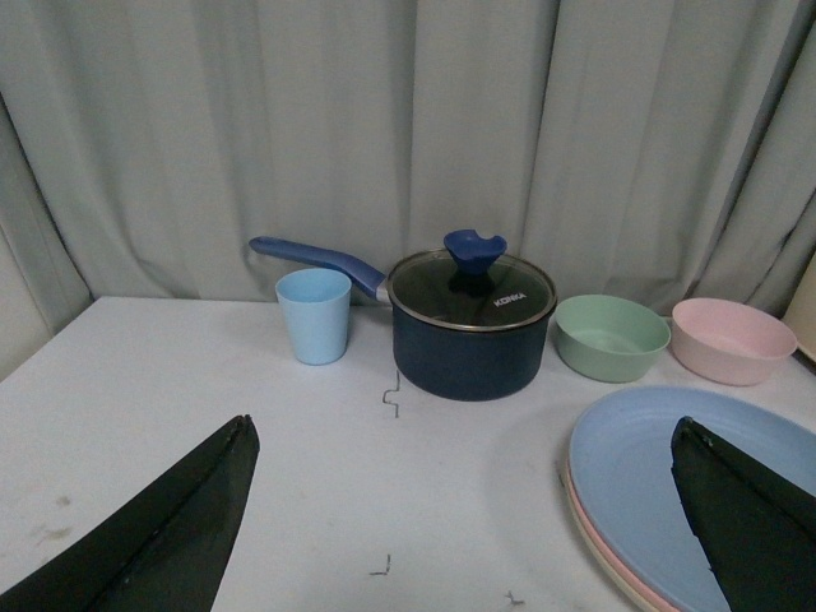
Operator: Would the blue cup remain out ahead of the end effector after it moves 50 cm forward? (Y/N)
Robot: N.
Operator: Quick one: in the hand's frame, is the light blue plate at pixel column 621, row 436 up or down from the tool line, and how far? Give it in centimetres. Round it.
Robot: down: 24
Operator: Looking at the image, is the light blue plate situated on the gripper's left or right?
Robot: right
Operator: right of the claw: the blue cup? (Y/N)
Robot: N.
